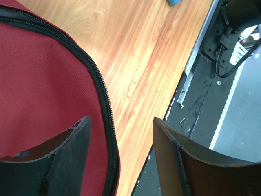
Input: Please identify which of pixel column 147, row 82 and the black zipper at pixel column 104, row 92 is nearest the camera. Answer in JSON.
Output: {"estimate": "black zipper at pixel column 104, row 92"}
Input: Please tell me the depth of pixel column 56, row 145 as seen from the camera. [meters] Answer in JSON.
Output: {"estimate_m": 0.083}
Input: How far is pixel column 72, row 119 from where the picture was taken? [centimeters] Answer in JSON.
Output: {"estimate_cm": 18.4}
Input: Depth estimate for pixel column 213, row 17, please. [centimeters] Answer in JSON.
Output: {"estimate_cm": 33.3}
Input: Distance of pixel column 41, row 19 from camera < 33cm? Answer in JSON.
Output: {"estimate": true}
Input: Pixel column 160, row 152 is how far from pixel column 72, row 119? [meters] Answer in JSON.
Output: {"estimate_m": 0.107}
